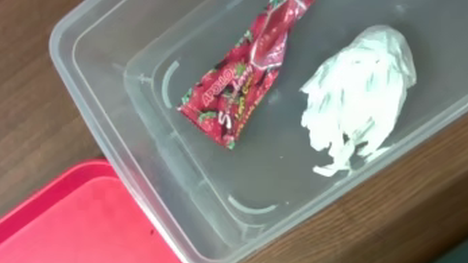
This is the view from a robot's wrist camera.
Operator: How about the white scrap located at (x=358, y=86), does it exceed 20 cm across? (Y/N)
Robot: N.
Operator: Which is nearer to the camera, would you say: the large red plastic tray or the white scrap located at (x=358, y=86)?
Robot: white scrap
